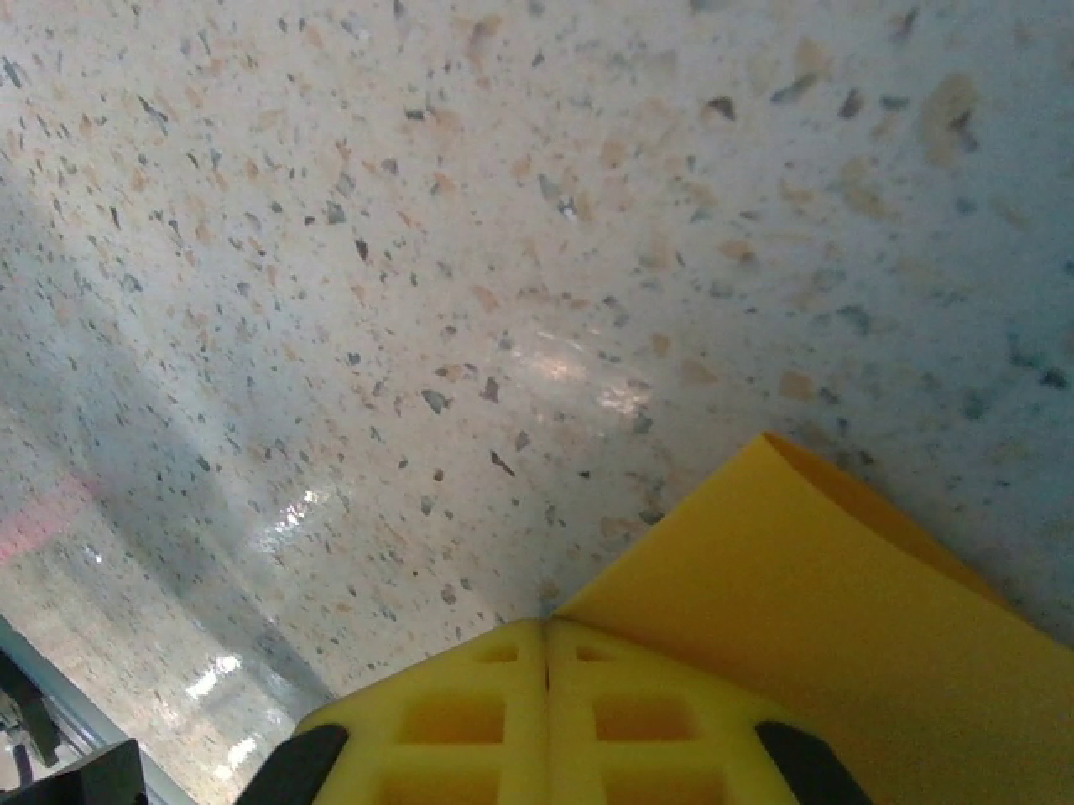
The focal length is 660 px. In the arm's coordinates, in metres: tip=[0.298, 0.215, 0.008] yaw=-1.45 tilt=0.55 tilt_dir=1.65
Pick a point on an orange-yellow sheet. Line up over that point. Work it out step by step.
Orange-yellow sheet: at (784, 579)
Where the gripper would land: (553, 648)
Gap right in the image ≈ 0.029 m
Gap up in the image ≈ 0.027 m
Image right, in the arm's axes = (cos(yaw), sin(yaw)) = (cos(-1.45), sin(-1.45)) = (0.121, -0.993)
Image up, in the arm's axes = (-sin(yaw), cos(yaw)) = (0.993, 0.121)
Move = gap right × image right + gap up × image up = 0.029 × (0.121, -0.993) + 0.027 × (0.993, 0.121) = (0.030, -0.026) m
Goal = tip + move = (0.298, 0.215) + (0.030, -0.026) = (0.328, 0.189) m
Length of the move = √(0.030² + (-0.026)²) = 0.040 m
Lined up before the move (within 0.02 m)? 0.040 ≥ 0.02, so no
